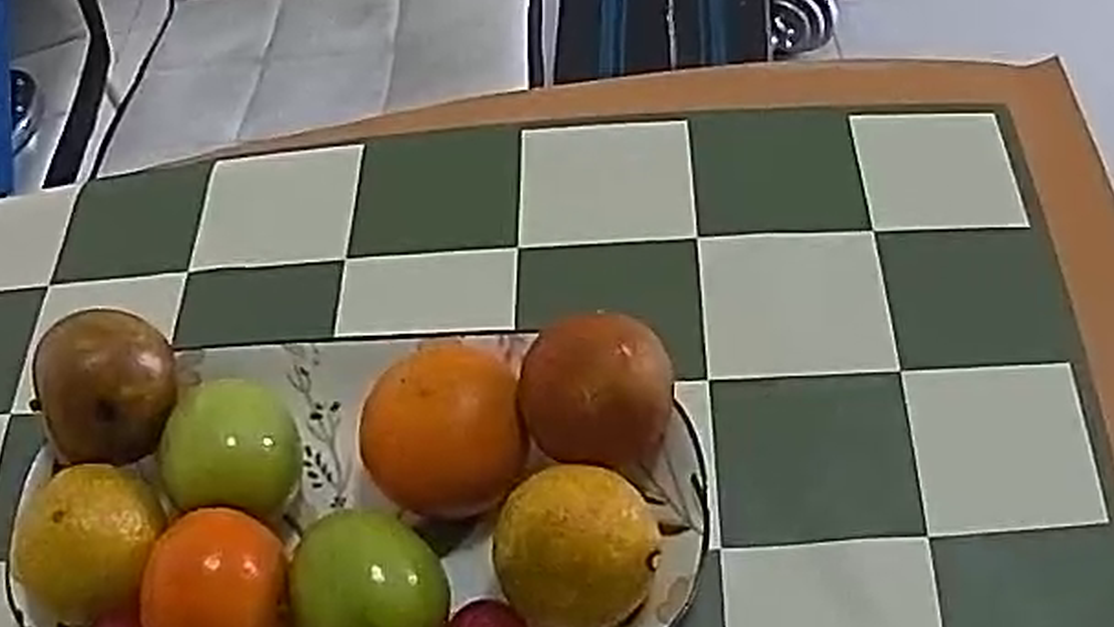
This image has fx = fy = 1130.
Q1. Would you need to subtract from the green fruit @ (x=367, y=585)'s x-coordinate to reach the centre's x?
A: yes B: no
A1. B

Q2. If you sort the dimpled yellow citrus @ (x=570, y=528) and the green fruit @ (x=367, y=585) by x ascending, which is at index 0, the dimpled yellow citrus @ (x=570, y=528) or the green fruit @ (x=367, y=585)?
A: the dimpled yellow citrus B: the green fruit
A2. B

